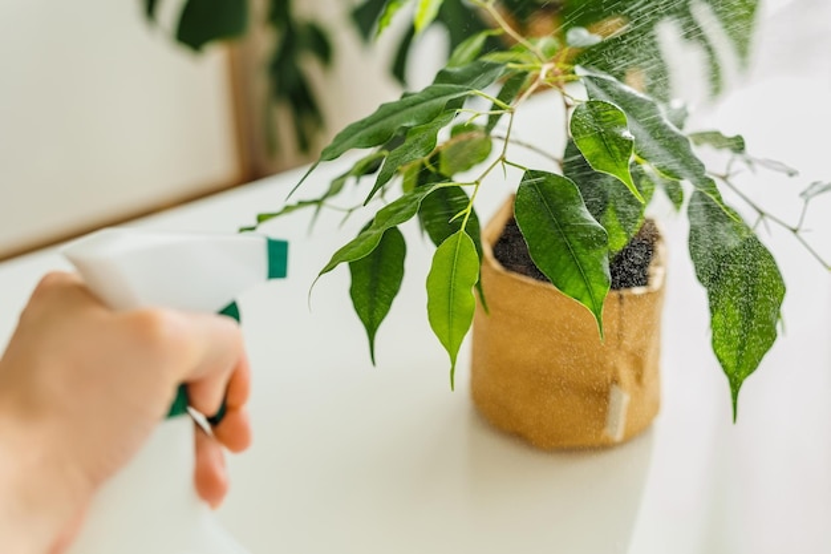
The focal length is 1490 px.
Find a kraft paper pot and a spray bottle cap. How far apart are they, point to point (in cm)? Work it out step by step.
Kraft paper pot: pixel (564, 356), depth ≈ 79.8 cm
Spray bottle cap: pixel (177, 279), depth ≈ 66.3 cm
Gap across the image ≈ 19.1 cm
Depth gap = 79.8 − 66.3 = 13.5 cm
Straight-line distance = √(gap across the image² + depth gap²) = √(19.1² + 13.5²) = 23.4 cm
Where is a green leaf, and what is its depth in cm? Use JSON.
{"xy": [734, 290], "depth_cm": 71.1}
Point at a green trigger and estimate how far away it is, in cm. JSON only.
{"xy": [183, 389], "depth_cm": 68.1}
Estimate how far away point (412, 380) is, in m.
0.916
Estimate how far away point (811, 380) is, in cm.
76.1
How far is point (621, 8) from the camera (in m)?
0.733
